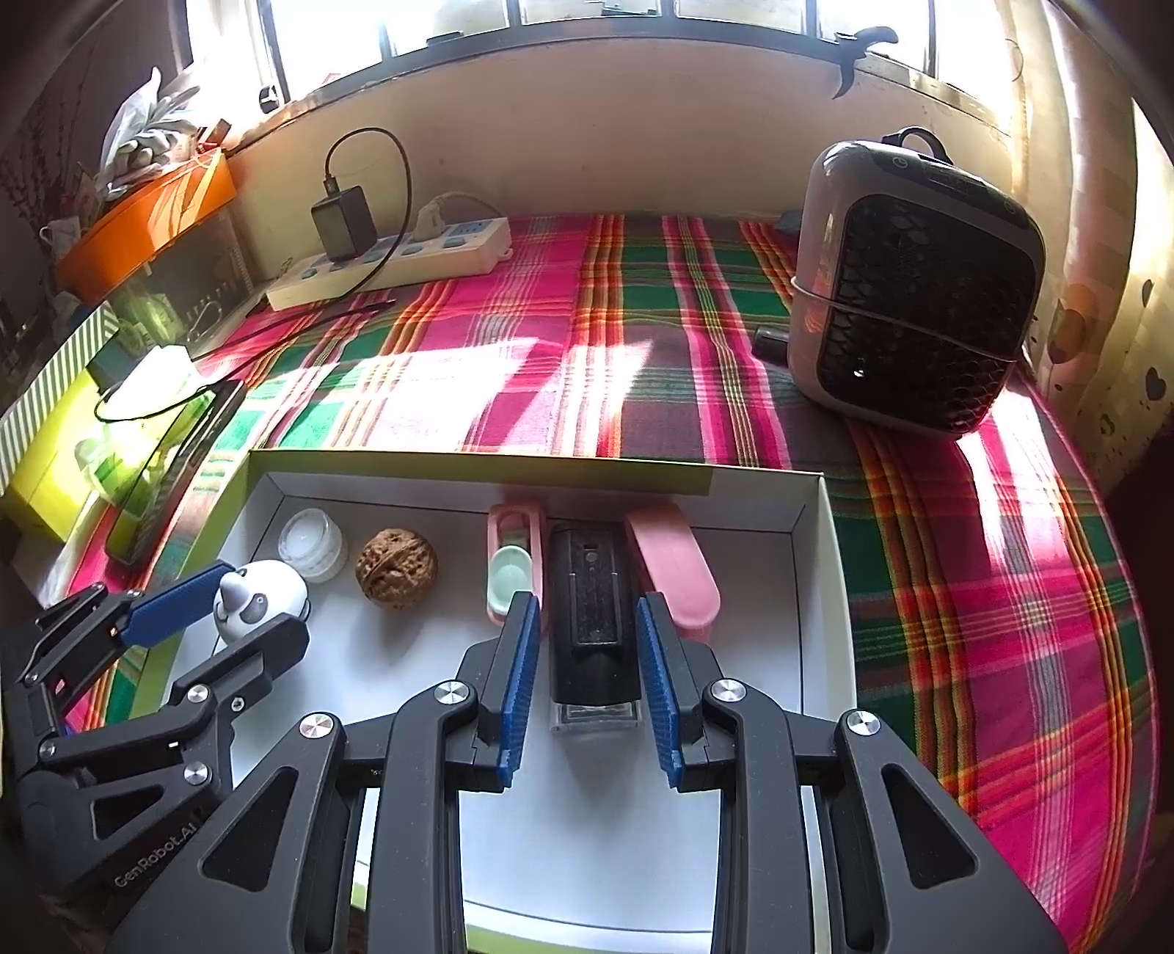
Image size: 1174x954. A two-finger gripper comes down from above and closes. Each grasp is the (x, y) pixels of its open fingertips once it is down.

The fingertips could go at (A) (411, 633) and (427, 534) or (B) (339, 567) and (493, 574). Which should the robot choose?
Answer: A

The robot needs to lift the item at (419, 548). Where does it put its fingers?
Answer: [[351, 579], [471, 578]]

